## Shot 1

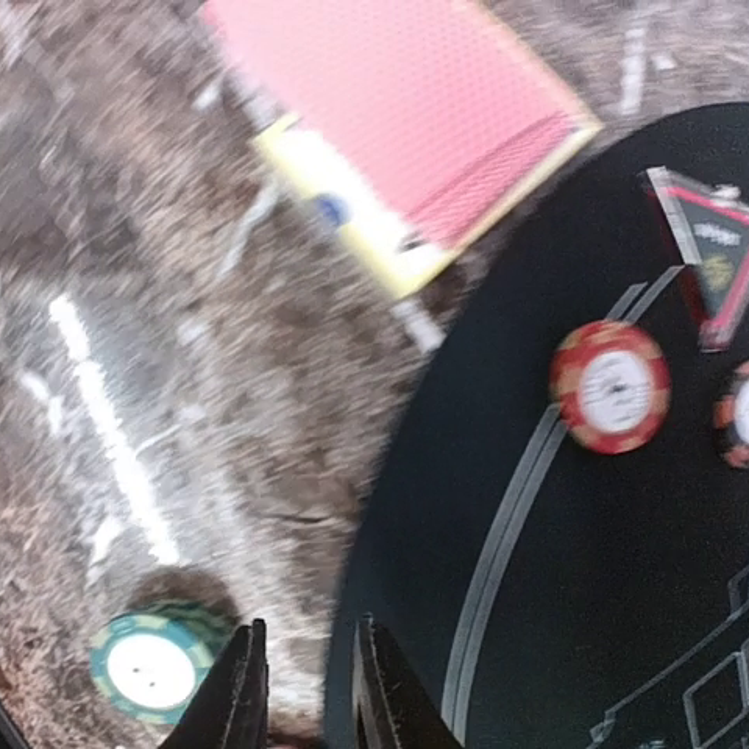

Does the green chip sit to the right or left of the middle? Left.
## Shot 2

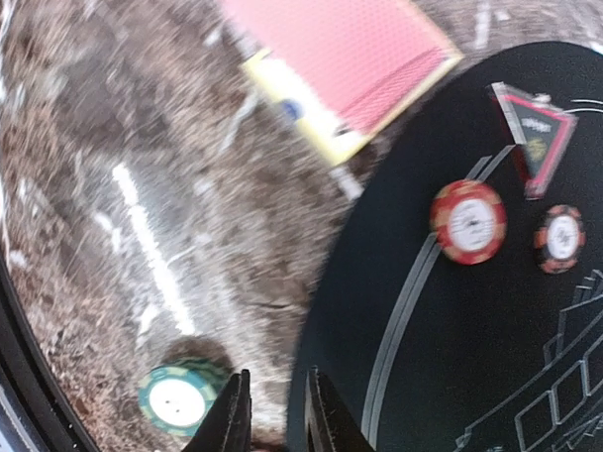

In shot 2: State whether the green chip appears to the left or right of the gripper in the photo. Left.
